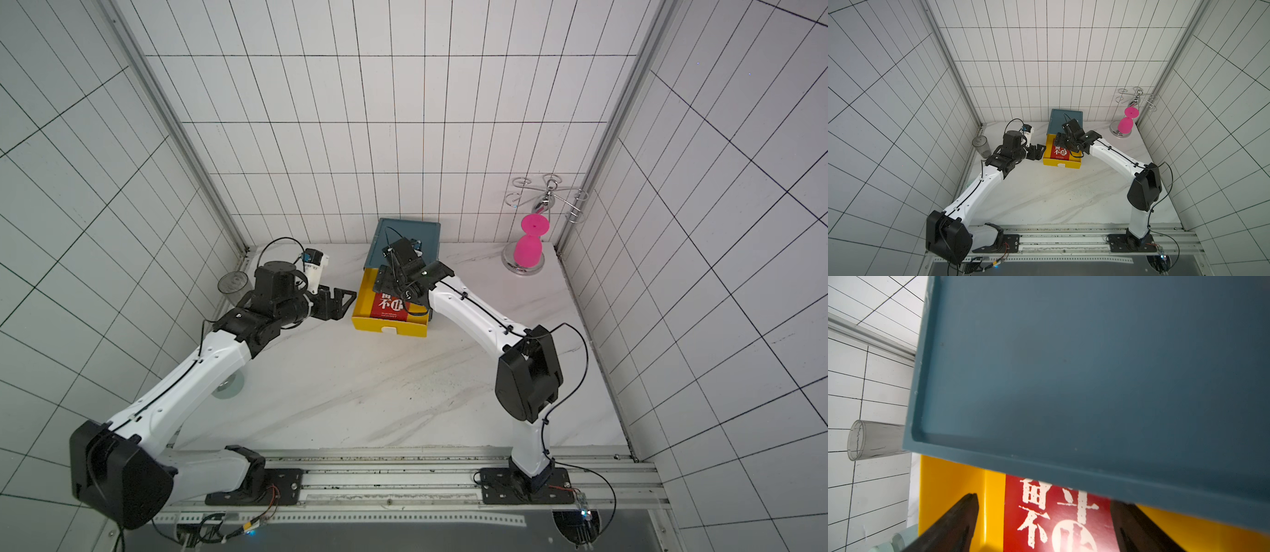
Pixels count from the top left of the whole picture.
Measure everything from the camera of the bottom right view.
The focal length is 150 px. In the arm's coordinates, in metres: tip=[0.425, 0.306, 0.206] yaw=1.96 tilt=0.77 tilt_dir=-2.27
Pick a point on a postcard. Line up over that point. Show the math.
Postcard: at (1055, 521)
Where the gripper would land: (1061, 489)
Error right in the picture ≈ -0.006 m
Error up in the picture ≈ -0.023 m
Picture right, in the arm's axes = (cos(yaw), sin(yaw)) = (cos(1.96), sin(1.96)) = (-0.379, 0.925)
Picture up, in the arm's axes = (-sin(yaw), cos(yaw)) = (-0.925, -0.379)
Move = error right × picture right + error up × picture up = -0.006 × (-0.379, 0.925) + (-0.023) × (-0.925, -0.379) = (0.024, 0.003) m
New position = tip + move = (0.425, 0.306) + (0.024, 0.003) = (0.449, 0.309) m
Length of the move = √(0.024² + 0.003²) = 0.024 m
Lined up to begin with (within 0.02 m)? 0.024 ≥ 0.02, so no
